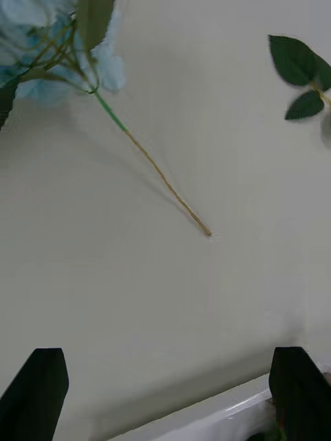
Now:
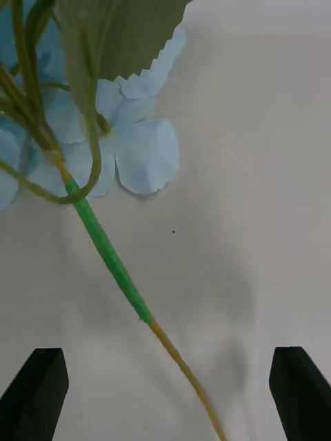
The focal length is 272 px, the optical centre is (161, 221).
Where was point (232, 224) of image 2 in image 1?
[150, 91]
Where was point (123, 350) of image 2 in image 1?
[118, 147]
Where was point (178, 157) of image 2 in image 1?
[124, 66]
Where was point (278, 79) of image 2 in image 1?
[156, 32]
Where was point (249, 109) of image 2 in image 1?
[148, 45]
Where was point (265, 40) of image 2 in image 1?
[148, 17]
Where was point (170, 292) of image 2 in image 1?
[132, 121]
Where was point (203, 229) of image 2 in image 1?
[140, 94]
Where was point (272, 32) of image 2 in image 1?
[150, 13]
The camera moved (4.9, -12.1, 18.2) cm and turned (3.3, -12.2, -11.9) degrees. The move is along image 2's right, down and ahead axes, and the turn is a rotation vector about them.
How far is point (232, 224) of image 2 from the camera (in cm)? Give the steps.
Match in image 1: (150, 91)
Lens distortion: small
With the camera's turn undone = (150, 91) rotated by (-3.3, 12.2, 11.9) degrees = (233, 113)
Disparity in y = 113 - 224 = -111 px
Pixels from centre = 113 - 221 = -108 px
Depth = (focal length × move down - pixels from centre × move ahead) / disparity = (272 × (-12.1) - (-108) × 18.2) / (-111) = (-3291.2 - (-1965.6)) / (-111) = -1325.6 / (-111) = 11.9 cm
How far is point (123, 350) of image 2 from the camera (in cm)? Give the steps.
Match in image 1: (118, 147)
Lens distortion: small
With the camera's turn undone = (118, 147) rotated by (-3.3, 12.2, 11.9) degrees = (190, 163)
Disparity in y = 163 - 350 = -187 px
Pixels from centre = 163 - 221 = -58 px
Depth = (focal length × move down - pixels from centre × move ahead) / disparity = (272 × (-12.1) - (-58) × 18.2) / (-187) = (-3291.2 - (-1055.6)) / (-187) = -2235.6 / (-187) = 12.0 cm
